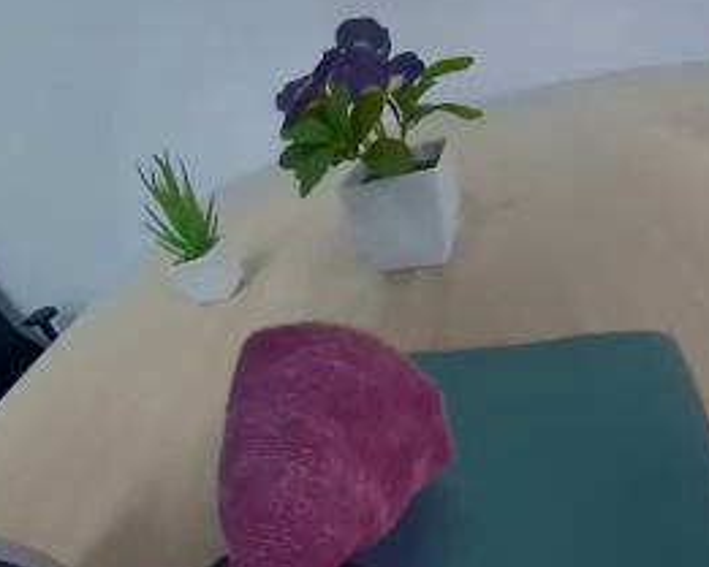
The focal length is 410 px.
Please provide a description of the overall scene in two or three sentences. A light wooden table stands before a pale, plain wall, with two potted plants towards its far side, one with spiky green leaves and one with dark purple flowers. In the foreground, a pinkish-purple fabric item partly overlaps a flat teal object with rounded corners. Part of a dark chair is visible at the left edge.
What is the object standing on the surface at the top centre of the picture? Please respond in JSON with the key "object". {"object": "potted flowering plant"}
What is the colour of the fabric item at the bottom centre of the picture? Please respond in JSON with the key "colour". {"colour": "pinkish purple"}
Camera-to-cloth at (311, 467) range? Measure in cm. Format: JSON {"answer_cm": 9.1}
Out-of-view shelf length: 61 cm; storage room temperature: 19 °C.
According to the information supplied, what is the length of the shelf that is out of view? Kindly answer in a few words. The shelf is 61 cm long.
